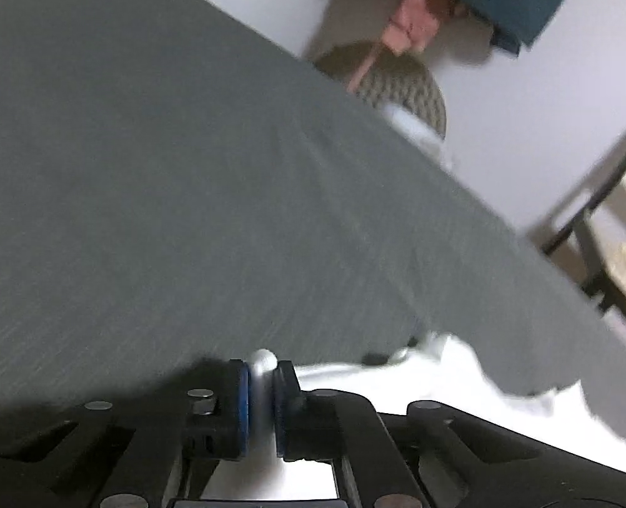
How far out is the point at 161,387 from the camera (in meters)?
0.128

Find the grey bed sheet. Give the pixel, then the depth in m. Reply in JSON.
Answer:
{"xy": [74, 170], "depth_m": 0.163}

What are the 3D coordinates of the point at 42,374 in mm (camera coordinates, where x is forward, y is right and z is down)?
(108, -72, 33)

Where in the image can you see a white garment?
(449, 389)

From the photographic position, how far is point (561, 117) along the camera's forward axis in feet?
4.717

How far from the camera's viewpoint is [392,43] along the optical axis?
3.871 ft

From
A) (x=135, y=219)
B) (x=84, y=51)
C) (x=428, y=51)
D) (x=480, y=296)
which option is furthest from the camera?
(x=428, y=51)

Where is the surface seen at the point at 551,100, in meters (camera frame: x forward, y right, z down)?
(1.422, 0.845, -0.531)

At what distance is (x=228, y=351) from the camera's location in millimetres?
151

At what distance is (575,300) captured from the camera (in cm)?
40.1

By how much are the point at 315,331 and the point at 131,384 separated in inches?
3.10

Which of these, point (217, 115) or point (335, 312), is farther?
point (217, 115)

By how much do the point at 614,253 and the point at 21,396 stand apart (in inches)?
61.82

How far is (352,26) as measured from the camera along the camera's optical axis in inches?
53.81

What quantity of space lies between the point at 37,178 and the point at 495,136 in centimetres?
164.1

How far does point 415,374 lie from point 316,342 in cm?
4.0

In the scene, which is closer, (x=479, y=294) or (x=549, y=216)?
(x=479, y=294)

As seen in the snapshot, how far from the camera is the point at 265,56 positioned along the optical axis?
0.364 m

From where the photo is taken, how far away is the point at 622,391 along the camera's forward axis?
340 millimetres
